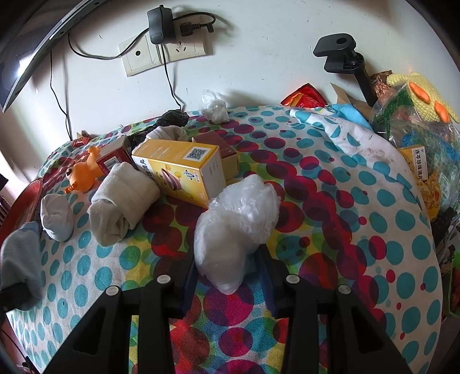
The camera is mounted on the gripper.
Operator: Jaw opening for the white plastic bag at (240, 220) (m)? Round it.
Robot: About 0.04m.
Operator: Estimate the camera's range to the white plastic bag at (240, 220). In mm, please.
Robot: About 102mm.
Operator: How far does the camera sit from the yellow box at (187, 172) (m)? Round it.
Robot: About 0.13m.
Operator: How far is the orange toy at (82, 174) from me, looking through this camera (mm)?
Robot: About 186mm.
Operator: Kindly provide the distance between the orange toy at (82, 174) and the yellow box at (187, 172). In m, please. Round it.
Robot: About 0.18m.
